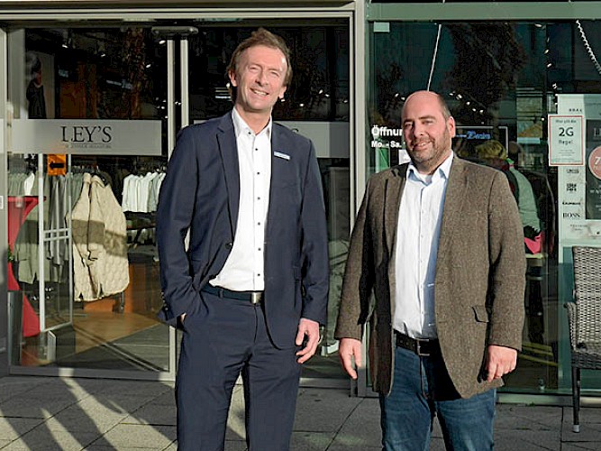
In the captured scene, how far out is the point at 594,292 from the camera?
6.36m

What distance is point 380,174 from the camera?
3.89m

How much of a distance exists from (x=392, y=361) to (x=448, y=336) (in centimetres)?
23

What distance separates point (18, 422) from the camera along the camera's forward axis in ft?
20.9

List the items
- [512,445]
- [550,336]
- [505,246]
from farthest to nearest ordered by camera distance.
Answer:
[550,336] → [512,445] → [505,246]

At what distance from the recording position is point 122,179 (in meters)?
7.65

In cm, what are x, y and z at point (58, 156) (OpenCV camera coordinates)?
(-170, -48, 775)

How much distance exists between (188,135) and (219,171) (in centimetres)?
17

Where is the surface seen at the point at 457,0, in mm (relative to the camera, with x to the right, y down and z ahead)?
(998, -1432, 6928)

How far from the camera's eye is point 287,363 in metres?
3.78

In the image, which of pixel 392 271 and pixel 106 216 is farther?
pixel 106 216

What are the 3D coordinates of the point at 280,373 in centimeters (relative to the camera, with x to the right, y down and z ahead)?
(-7, 51, 377)

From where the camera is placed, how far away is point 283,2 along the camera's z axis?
23.1ft

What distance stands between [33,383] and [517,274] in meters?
4.80

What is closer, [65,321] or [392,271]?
[392,271]

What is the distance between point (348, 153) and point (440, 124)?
3.59 meters

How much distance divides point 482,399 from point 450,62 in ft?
12.1

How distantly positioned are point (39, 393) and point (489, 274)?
4346 millimetres

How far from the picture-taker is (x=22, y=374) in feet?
25.7

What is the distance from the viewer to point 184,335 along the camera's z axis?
369 centimetres

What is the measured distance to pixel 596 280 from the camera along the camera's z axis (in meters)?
6.38

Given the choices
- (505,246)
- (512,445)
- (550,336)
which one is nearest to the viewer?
(505,246)

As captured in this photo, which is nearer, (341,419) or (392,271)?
(392,271)
